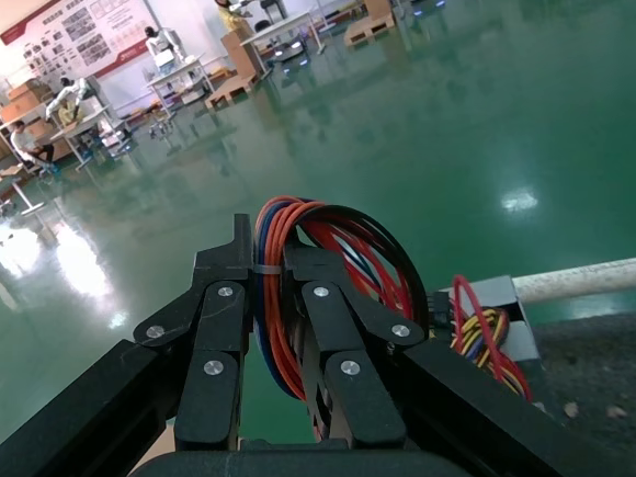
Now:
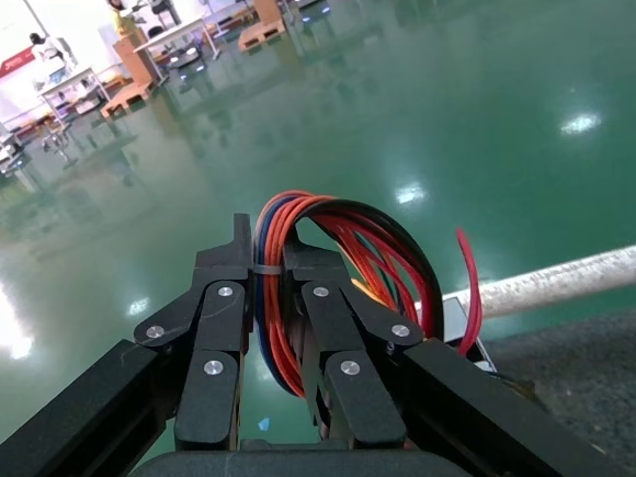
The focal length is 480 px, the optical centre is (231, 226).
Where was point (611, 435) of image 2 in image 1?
[635, 402]
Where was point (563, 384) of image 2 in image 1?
[602, 361]
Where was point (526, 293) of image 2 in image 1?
[575, 282]
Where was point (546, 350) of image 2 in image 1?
[593, 334]
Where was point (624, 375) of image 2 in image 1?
out of view
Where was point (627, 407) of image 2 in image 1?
out of view
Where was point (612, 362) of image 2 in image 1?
out of view
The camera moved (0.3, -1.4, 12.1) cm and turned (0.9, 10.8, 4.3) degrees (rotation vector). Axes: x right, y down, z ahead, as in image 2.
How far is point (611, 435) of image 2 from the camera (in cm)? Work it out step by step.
Same point in image 1: (635, 402)
Lens distortion: small
Without the rotation = (635, 402) rotated by (-0.9, -10.8, -4.3) degrees = (512, 364)
Disparity in x = 512 - 611 = -99 px
Pixels from centre = 512 - 231 = 281 px
Depth = (focal length · move right - pixels from centre · move ahead) / disparity = (480 · 0.3 - 281 · 12.1) / (-99) = (144 - 3400.1) / (-99) = -3256.1 / (-99) = 32.9 cm
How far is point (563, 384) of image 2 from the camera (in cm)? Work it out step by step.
Same point in image 1: (602, 361)
Lens distortion: small
Without the rotation = (602, 361) rotated by (-0.9, -10.8, -4.3) degrees = (484, 331)
Disparity in x = 484 - 563 = -79 px
Pixels from centre = 484 - 231 = 253 px
Depth = (focal length · move right - pixels from centre · move ahead) / disparity = (480 · 0.3 - 253 · 12.1) / (-79) = (144 - 3061.3) / (-79) = -2917.3 / (-79) = 36.9 cm
